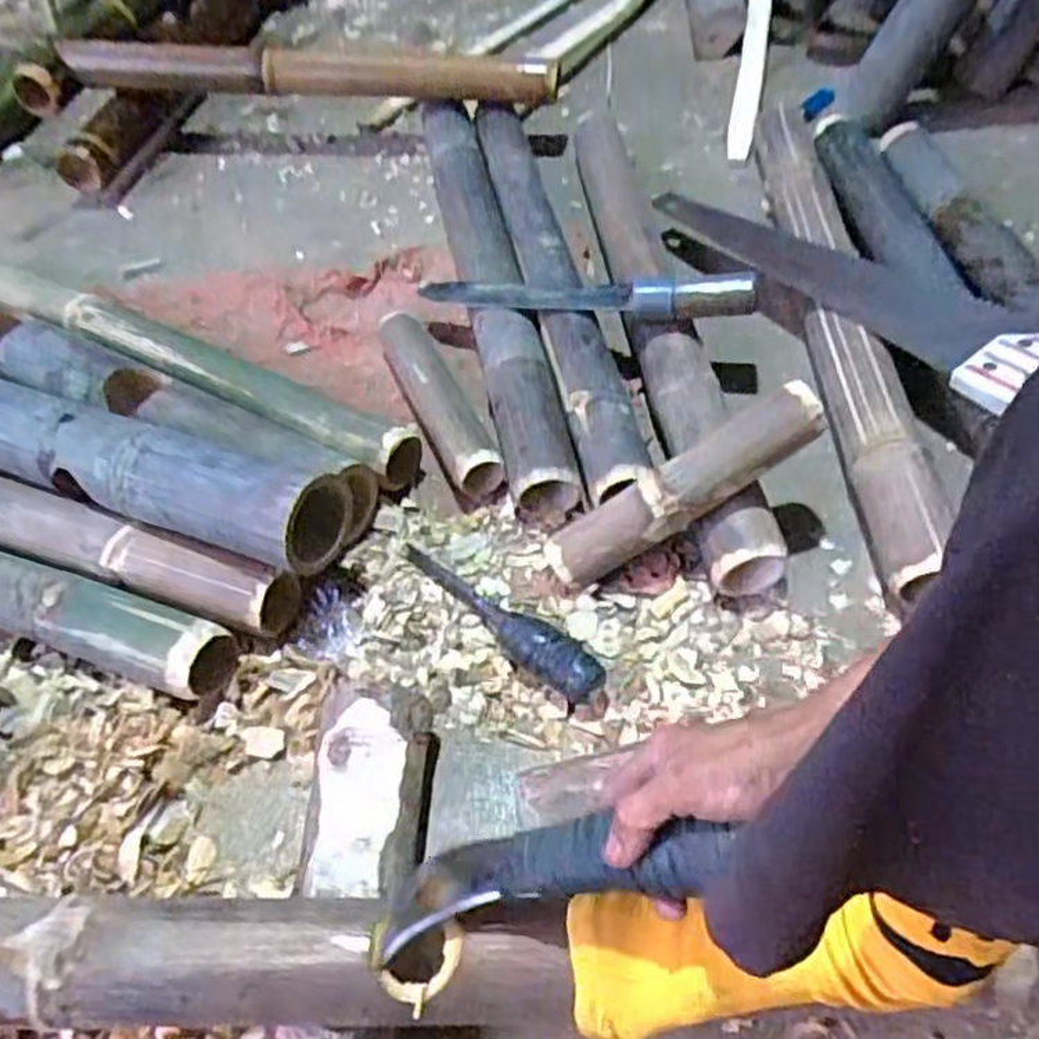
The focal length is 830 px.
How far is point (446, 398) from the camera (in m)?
0.744
